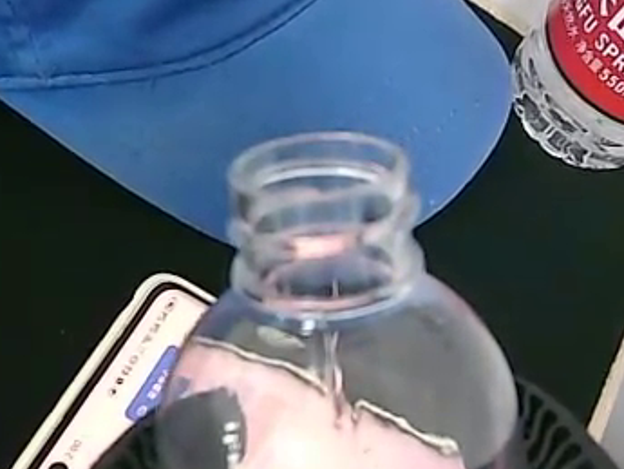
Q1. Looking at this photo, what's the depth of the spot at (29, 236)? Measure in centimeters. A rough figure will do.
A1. 24 cm

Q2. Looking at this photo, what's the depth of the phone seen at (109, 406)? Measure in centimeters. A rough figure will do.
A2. 22 cm

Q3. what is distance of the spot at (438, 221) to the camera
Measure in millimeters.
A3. 267 mm

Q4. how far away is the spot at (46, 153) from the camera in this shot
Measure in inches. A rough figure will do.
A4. 10 in

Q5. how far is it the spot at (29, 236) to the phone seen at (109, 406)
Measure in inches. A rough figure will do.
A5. 2 in

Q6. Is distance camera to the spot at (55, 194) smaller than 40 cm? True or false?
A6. true

